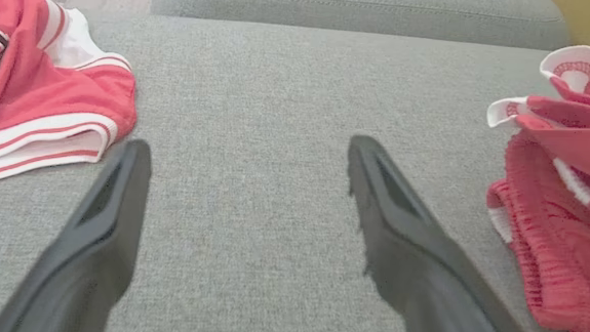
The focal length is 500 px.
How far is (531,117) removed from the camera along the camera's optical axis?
21.4cm

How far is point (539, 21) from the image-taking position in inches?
26.85

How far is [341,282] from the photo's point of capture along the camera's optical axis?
0.734ft

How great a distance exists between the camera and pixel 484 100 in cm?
36.1

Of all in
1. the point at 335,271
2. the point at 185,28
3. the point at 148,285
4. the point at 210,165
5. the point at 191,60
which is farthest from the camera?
the point at 185,28

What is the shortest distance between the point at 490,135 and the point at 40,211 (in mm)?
262

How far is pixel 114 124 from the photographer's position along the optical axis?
256 mm

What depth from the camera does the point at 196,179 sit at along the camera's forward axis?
25.2 centimetres

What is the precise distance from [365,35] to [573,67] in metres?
0.25

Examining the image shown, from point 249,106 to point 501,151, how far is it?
154 mm

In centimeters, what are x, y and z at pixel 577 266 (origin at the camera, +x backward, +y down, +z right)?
(-21.1, 3.9, 11.0)

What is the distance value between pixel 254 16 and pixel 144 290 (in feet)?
1.47

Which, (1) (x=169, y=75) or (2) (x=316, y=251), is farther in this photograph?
(1) (x=169, y=75)

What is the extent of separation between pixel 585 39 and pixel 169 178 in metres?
0.71

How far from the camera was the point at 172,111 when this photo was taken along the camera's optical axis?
0.29 m

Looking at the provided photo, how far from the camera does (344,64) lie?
0.38 metres

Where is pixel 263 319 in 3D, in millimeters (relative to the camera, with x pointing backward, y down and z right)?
(-204, 60, -13)

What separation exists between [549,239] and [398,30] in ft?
1.52

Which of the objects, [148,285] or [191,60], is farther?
[191,60]

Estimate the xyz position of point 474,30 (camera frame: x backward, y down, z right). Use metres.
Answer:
(-0.651, -0.175, 0.230)

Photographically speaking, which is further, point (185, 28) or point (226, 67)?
point (185, 28)

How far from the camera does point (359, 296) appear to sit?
0.22 meters

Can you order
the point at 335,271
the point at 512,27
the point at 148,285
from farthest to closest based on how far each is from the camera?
the point at 512,27, the point at 335,271, the point at 148,285
